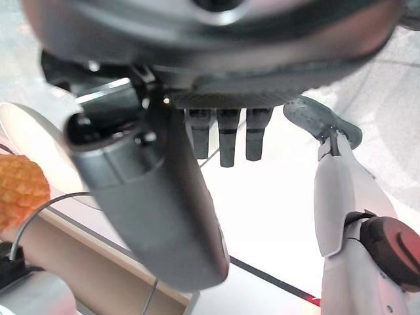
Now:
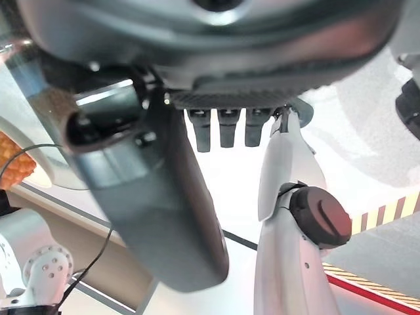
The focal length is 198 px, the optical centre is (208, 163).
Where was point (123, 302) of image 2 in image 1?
out of view
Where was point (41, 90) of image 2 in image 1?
hidden
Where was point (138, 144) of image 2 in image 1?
on the gripper
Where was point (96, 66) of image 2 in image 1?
on the gripper
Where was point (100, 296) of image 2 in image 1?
out of view
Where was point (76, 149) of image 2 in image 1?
on the gripper
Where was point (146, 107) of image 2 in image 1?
on the gripper
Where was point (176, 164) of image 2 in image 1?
on the gripper
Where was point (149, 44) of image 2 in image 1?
on the gripper
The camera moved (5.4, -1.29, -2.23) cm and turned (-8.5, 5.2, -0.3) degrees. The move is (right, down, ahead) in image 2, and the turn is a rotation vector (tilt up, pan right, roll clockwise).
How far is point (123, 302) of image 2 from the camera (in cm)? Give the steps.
Match in image 1: out of view, so can't triangulate
Depth by eye ≈ 102.1 cm
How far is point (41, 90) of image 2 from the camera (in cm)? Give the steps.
Match in image 1: hidden, so can't triangulate
Depth by eye ≈ 22.7 cm
